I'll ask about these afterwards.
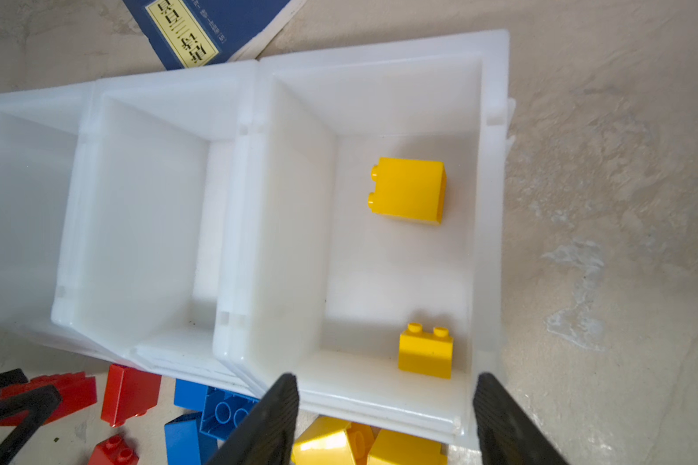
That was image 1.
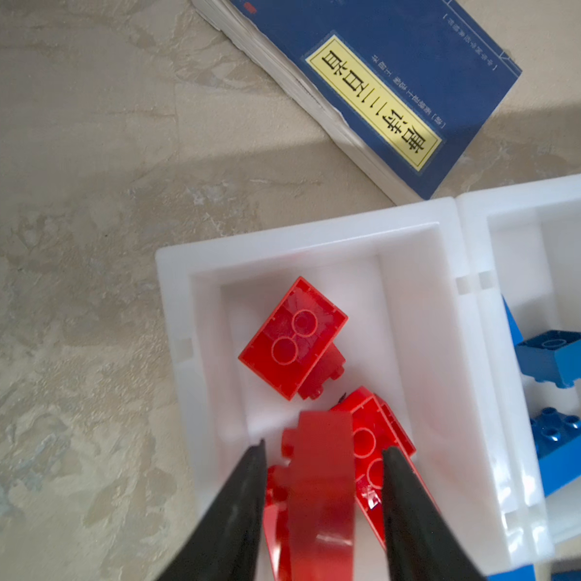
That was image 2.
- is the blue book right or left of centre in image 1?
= left
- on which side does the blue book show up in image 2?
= right
